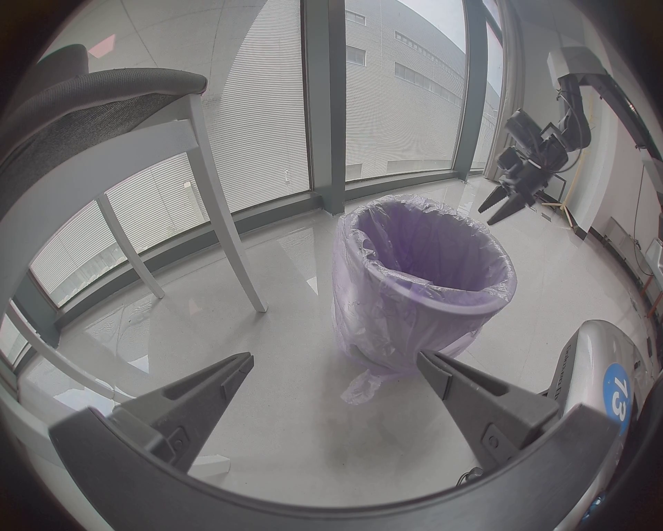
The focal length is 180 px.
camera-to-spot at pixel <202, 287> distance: 0.444 m
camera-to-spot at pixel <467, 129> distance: 1.037 m
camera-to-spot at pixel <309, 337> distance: 0.349 m
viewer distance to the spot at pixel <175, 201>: 0.480 m
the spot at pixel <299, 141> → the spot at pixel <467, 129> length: 1.498 m
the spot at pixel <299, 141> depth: 0.611 m
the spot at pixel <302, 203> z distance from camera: 0.704 m
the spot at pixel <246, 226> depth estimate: 0.624 m
